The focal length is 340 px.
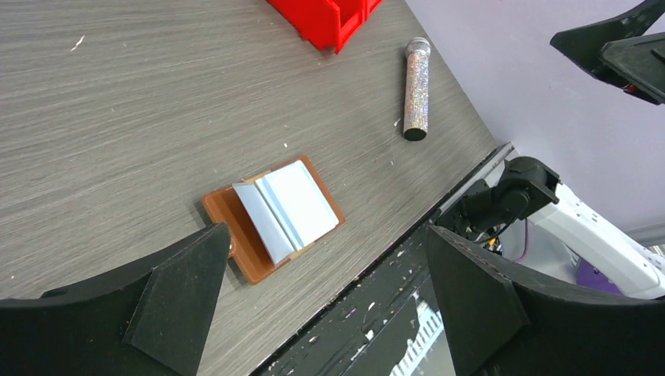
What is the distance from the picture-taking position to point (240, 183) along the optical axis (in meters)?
0.36

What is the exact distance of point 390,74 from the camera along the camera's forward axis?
0.63 meters

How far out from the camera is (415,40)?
2.142ft

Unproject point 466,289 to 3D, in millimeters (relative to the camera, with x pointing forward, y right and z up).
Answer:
(106, 42, -32)

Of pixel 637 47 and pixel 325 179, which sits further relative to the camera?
pixel 325 179

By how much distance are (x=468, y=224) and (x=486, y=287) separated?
0.52 metres

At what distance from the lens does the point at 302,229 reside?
396mm

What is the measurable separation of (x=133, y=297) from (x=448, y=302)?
0.10 m

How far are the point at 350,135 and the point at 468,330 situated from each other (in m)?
0.43

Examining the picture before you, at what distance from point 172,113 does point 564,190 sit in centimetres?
54.5

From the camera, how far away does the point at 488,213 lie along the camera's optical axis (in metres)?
0.54

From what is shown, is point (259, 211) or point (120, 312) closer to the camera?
point (120, 312)

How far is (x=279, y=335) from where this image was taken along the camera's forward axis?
1.140 ft

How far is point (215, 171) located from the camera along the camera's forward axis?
1.223 feet

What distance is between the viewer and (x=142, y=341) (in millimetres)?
81

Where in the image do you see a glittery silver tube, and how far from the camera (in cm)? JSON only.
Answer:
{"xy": [416, 88], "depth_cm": 60.0}

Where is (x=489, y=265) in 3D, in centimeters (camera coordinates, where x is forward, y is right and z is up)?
(9.4, 4.4, -2.1)

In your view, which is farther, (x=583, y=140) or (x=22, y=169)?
(x=583, y=140)
